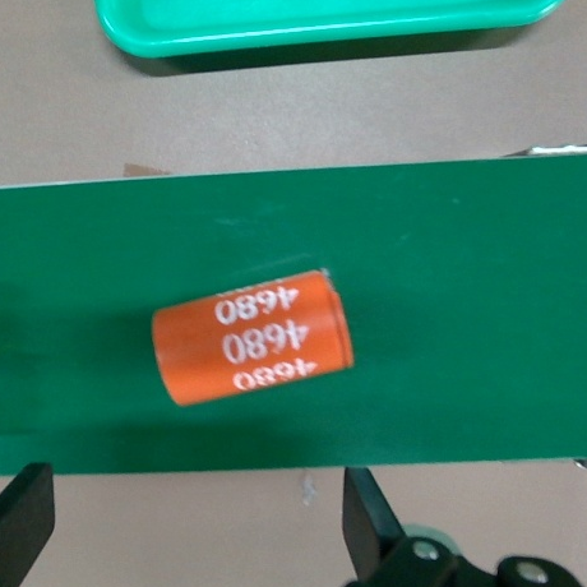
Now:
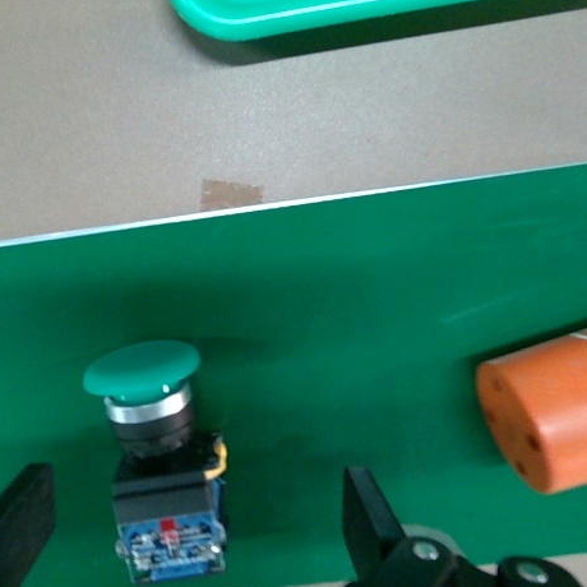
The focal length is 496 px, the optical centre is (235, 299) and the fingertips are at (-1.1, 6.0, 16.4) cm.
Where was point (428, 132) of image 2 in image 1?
[302, 138]
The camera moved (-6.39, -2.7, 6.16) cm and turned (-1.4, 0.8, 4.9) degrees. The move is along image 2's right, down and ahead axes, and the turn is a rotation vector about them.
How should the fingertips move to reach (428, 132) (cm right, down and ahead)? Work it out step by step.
Same point in image 1: (302, 138)
Lens distortion: small
Without the rotation = (302, 138) rotated by (1.4, -0.8, -4.9) degrees = (281, 120)
Shift in x = 281 - 428 = -147 px
Pixels from centre = 281 - 235 = 46 px
Depth = (focal length * move right - pixels from centre * move ahead) / shift = (496 * (-6.39) - 46 * 6.16) / (-147) = (-3169.44 - 283.36) / (-147) = -3452.8 / (-147) = 23.5 cm
Right of the camera = (x - centre x) * depth / focal length = (428 - 235) * 23.5 / 496 = 9.1 cm
Down from the camera = (y - centre y) * depth / focal length = (132 - 299) * 23.5 / 496 = -7.9 cm
From the fingertips = (right, down, depth) - fingertips = (9.1, -7.9, 23.5) - (-1.1, 6.0, 16.4) = (10.2, -13.9, 7.1) cm
Would closing now pinch that exact spot? no
